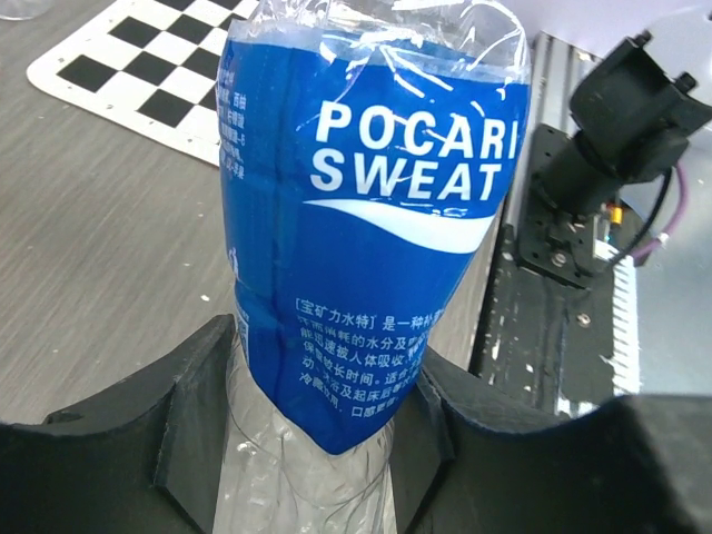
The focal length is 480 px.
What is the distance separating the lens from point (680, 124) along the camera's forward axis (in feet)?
1.180

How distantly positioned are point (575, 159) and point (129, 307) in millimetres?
381

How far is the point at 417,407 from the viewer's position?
0.093 metres

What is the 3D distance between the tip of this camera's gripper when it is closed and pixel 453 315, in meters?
0.250

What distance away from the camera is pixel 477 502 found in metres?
0.064

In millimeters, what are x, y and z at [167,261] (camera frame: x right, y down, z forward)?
(-133, -4, 327)

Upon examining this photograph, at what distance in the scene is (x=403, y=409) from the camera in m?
0.105

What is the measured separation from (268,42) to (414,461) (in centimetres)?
7.9

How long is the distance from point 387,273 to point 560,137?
518 millimetres

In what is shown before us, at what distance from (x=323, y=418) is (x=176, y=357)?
3.6 cm

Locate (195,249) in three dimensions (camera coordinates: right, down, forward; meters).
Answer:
(-0.116, -0.012, 0.339)

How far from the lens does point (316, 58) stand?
0.065 m

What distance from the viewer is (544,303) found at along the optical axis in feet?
1.354

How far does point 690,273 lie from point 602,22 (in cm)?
35.2

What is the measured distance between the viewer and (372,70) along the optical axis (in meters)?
0.066

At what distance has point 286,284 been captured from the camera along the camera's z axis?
81 millimetres

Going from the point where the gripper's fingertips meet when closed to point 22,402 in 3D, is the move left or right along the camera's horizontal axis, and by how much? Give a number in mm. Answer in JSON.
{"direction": "left", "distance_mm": 172}

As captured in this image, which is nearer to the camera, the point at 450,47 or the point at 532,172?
the point at 450,47

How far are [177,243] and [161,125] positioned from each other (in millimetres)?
118

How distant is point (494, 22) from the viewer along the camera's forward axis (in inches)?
2.97

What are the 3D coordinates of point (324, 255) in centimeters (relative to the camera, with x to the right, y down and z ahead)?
(-0.5, -0.2, 7.6)

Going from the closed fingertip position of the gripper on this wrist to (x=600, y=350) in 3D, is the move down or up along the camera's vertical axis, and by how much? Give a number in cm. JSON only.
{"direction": "down", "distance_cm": 4.9}

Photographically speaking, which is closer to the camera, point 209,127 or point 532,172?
point 209,127

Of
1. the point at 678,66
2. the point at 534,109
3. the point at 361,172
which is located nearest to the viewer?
the point at 361,172

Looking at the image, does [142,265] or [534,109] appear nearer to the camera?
[142,265]

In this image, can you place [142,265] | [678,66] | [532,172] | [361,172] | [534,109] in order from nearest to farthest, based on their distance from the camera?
[361,172], [142,265], [678,66], [532,172], [534,109]

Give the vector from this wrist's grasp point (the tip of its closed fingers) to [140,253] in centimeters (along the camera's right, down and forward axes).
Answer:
(-13.4, -2.8, 17.5)
